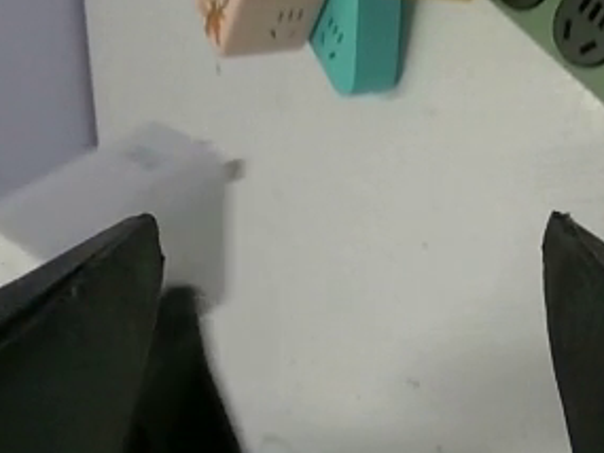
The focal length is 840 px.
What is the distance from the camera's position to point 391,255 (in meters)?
0.50

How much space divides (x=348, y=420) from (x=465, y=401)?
10.6 centimetres

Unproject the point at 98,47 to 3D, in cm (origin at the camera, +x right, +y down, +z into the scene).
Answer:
(-19.2, -17.0, 79.5)

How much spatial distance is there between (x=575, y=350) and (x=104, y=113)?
71.8 centimetres

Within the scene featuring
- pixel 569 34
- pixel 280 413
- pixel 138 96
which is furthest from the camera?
pixel 138 96

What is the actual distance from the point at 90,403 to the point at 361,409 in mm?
435

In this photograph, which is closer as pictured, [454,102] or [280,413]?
[454,102]

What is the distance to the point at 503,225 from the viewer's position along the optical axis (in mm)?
434

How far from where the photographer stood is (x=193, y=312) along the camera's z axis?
0.714 feet

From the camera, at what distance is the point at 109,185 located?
199 mm

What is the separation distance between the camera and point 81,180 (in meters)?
0.20

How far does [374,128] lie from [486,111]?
0.09 m

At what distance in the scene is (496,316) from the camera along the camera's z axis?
0.45 meters

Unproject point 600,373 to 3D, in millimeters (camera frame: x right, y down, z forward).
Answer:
(40, 19, 109)

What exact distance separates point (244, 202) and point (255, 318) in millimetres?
86

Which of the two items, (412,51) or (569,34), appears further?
(412,51)

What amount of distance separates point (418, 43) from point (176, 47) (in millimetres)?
273

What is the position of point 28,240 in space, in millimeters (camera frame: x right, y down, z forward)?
(-59, 3, 186)

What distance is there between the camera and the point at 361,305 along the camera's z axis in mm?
531

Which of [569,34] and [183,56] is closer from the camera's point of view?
[569,34]

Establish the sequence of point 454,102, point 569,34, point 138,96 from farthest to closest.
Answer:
point 138,96
point 454,102
point 569,34

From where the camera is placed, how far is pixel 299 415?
593 mm

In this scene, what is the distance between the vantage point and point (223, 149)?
0.64 meters
